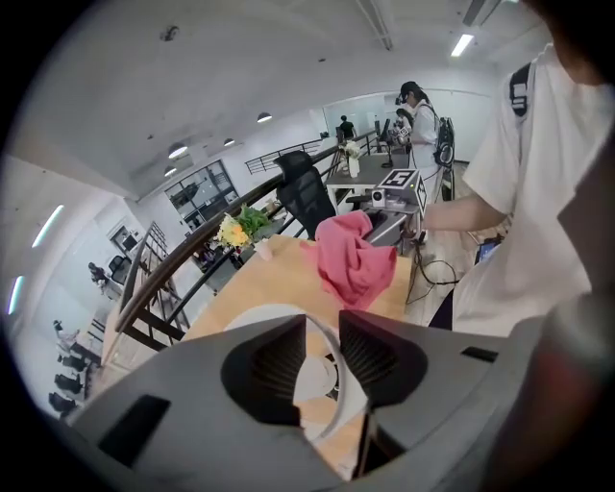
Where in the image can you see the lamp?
[264,117]

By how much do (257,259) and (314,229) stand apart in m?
0.46

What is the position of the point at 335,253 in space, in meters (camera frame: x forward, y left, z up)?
(0.175, -0.022, -0.015)

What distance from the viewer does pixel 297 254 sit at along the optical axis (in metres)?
0.72

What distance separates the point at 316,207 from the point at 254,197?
1.495 feet

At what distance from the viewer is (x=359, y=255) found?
0.17m

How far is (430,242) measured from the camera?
1.48 metres

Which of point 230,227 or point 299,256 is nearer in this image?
point 230,227

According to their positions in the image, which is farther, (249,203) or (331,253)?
(249,203)

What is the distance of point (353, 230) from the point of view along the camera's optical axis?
0.20 meters

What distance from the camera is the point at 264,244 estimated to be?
699 millimetres

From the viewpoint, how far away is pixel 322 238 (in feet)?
0.62

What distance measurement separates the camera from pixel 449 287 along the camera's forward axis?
3.387ft

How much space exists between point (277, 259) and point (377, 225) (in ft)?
2.00

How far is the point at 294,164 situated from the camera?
2.844 feet

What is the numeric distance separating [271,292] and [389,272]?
21.40 inches

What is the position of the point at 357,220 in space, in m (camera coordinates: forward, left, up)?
(0.205, -0.058, 0.030)
